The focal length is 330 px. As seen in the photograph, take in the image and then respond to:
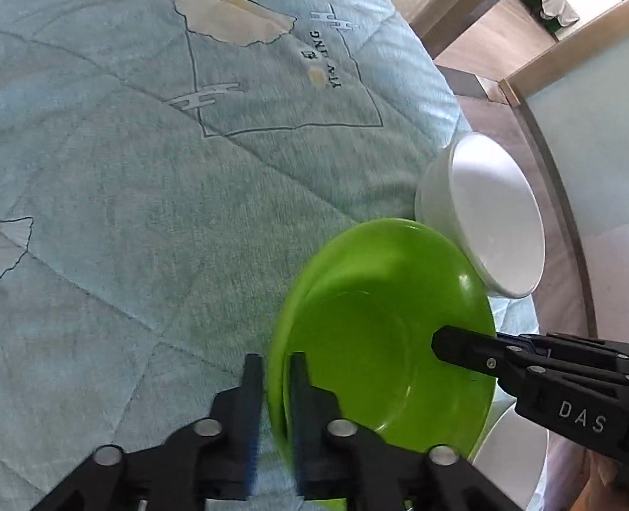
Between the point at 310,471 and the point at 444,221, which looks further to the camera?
the point at 444,221

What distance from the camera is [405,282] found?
16.0cm

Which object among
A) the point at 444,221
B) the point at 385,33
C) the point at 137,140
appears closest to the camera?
the point at 137,140

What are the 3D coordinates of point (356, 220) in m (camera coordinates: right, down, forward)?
(0.021, -0.018, 0.168)

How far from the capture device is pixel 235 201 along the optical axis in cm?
14.3

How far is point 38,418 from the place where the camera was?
0.287ft

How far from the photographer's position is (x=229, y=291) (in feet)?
0.441

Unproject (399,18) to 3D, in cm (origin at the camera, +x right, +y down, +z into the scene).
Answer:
(8.4, -21.5, 23.8)

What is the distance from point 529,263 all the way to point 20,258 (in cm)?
26.5

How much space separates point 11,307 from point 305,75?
192 millimetres

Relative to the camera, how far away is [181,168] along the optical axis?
135 mm

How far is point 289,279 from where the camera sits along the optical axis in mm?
147

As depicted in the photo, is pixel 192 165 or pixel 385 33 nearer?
pixel 192 165

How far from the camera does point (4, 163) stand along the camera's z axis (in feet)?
0.318

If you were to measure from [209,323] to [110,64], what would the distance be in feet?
0.467

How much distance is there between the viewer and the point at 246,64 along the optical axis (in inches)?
6.28

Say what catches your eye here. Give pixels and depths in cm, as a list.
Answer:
- quilt [72,204]: 11.1 cm
- green bowl [378,355]: 16.5 cm

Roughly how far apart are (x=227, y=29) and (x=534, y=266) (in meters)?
0.235
